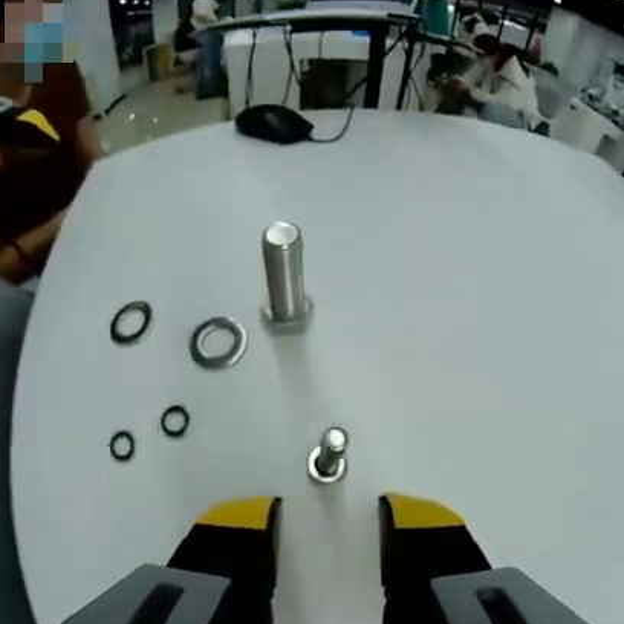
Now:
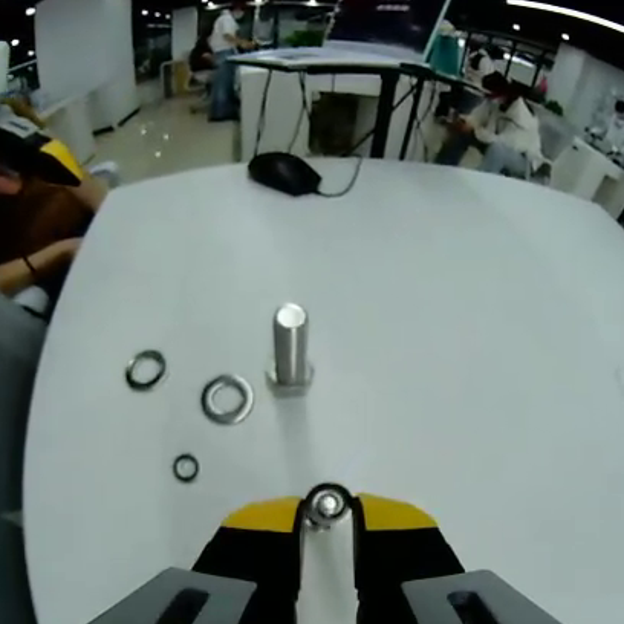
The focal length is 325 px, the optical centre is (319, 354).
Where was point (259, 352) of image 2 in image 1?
[253, 294]
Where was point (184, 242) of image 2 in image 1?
[172, 195]
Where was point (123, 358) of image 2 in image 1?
[109, 313]
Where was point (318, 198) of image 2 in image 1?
[310, 144]
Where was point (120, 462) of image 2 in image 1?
[105, 421]
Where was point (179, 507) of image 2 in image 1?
[169, 465]
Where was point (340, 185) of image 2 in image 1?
[332, 132]
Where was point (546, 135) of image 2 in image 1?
[543, 95]
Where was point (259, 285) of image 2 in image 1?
[251, 226]
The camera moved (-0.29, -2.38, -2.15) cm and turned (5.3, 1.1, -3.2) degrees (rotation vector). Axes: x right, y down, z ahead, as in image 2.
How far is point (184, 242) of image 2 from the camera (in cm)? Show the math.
In image 1: (172, 195)
Lens distortion: too large to triangulate
Depth by eye ≈ 30.7 cm
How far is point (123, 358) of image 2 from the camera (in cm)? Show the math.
In image 1: (109, 313)
Lens distortion: too large to triangulate
Depth by eye ≈ 22.4 cm
